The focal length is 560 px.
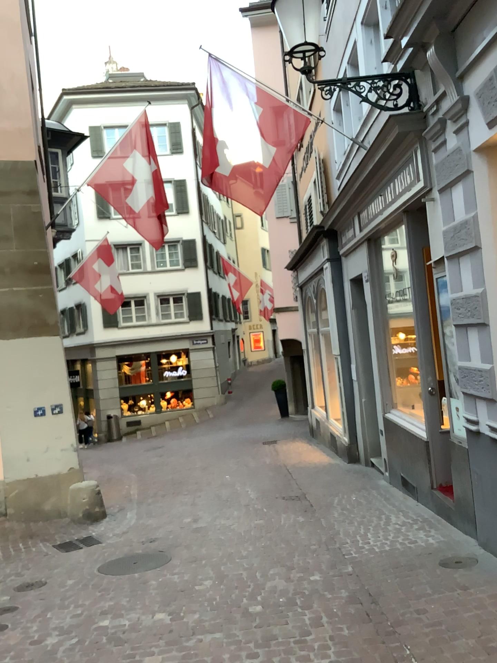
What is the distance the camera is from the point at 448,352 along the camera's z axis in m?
4.68

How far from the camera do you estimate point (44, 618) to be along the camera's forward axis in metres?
3.98

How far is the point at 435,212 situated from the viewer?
4.53 meters

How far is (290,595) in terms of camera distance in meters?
3.95

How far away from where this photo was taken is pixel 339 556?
464cm

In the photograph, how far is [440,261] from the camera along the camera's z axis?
4488 millimetres

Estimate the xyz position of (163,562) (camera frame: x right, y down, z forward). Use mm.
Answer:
(-747, 2108, 4938)

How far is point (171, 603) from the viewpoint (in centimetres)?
402

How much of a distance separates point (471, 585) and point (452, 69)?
11.8ft

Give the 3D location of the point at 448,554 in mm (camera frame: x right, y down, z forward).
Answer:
(1585, 1817, 4398)

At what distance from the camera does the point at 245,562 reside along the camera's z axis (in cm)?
473

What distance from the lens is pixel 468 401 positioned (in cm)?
443

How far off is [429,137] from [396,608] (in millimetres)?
3515

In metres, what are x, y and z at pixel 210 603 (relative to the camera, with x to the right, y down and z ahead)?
(-0.27, 1.98, 3.94)
